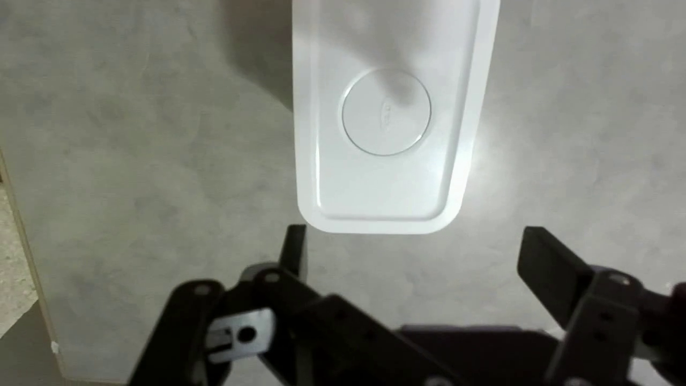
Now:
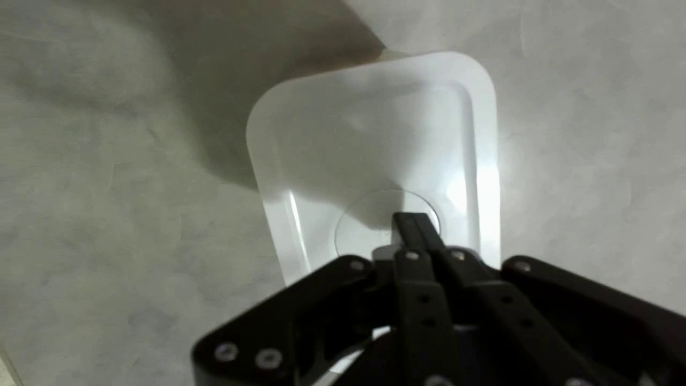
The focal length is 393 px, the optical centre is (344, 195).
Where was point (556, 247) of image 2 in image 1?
[522, 210]
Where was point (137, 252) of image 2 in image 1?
[155, 140]
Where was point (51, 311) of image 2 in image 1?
[67, 180]
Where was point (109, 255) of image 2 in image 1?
[129, 138]
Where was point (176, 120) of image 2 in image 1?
[214, 23]
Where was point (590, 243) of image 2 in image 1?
[553, 211]
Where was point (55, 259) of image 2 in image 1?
[80, 132]
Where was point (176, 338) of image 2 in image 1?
[175, 227]
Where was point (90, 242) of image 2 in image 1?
[115, 122]
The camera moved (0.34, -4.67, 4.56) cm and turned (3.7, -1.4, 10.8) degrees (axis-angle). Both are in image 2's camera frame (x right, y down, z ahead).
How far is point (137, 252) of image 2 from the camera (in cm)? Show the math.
In image 1: (155, 140)
Lens distortion: small
Corrected for the turn = (155, 140) rotated by (-3.7, 1.4, -10.8) degrees = (163, 201)
Shift in y = 201 - 252 = -51 px
Pixels from centre = 201 - 195 = 6 px
Depth = (focal length * move down - pixels from centre * move ahead) / shift = (393 * (-4.67) - 6 * 4.56) / (-51) = (-1835.31 - 27.36) / (-51) = -1862.67 / (-51) = 36.5 cm
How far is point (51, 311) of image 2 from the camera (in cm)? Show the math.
In image 1: (67, 180)
Lens distortion: small
Corrected for the turn = (67, 180) rotated by (-3.7, 1.4, -10.8) degrees = (84, 256)
Shift in y = 256 - 311 = -55 px
Pixels from centre = 256 - 195 = 61 px
Depth = (focal length * move down - pixels from centre * move ahead) / shift = (393 * (-4.67) - 61 * 4.56) / (-55) = (-1835.31 - 278.16) / (-55) = -2113.47 / (-55) = 38.4 cm
